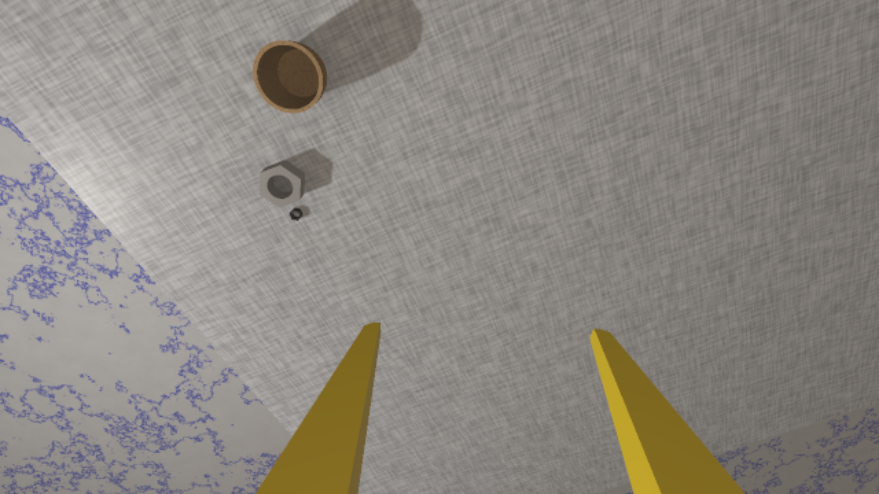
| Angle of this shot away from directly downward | 27° |
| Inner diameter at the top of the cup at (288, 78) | 0.040 meters |
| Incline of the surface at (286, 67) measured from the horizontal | 1° |
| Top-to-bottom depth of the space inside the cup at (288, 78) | 0.037 meters |
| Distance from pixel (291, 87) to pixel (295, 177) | 0.069 meters |
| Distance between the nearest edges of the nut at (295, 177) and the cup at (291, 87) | 0.049 meters |
